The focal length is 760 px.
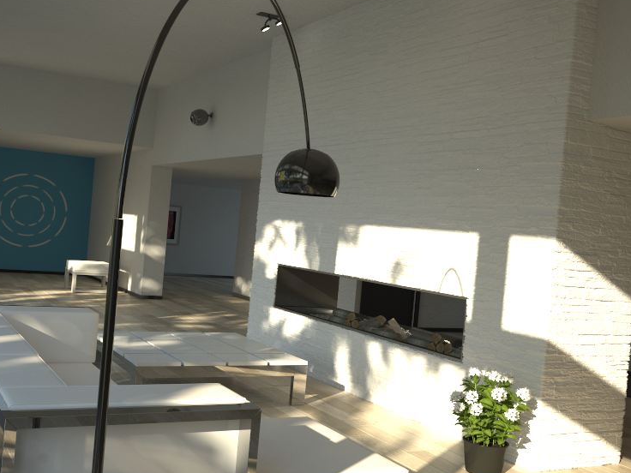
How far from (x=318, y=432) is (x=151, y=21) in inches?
201

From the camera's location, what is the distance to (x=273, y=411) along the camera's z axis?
197 inches

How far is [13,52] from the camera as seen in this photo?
906cm

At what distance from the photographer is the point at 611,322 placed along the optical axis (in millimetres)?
4470

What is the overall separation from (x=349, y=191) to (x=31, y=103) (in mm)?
5918

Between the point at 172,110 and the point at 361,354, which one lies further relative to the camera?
the point at 172,110

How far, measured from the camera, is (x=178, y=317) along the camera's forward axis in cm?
930

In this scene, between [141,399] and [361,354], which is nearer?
[141,399]

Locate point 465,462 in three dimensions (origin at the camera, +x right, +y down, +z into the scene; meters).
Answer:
(0.80, 1.21, 4.13)

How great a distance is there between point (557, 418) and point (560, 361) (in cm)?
32

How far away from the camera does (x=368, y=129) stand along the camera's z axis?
5859 mm

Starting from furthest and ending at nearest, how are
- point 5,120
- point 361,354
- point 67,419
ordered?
point 5,120
point 361,354
point 67,419

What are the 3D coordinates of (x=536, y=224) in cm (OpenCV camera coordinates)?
(123, -6, 433)

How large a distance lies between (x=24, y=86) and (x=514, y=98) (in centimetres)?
754

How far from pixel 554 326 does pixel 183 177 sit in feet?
33.3

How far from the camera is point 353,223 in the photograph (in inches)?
234

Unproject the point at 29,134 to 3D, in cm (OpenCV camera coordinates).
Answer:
(-394, -141, 1029)

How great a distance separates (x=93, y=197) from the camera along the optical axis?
13.8m

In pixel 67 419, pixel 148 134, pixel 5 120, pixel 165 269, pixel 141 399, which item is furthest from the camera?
pixel 165 269

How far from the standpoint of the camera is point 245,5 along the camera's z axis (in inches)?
251

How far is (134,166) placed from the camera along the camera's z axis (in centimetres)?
1171

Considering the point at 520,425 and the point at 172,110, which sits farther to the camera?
the point at 172,110

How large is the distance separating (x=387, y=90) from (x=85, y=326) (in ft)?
9.35
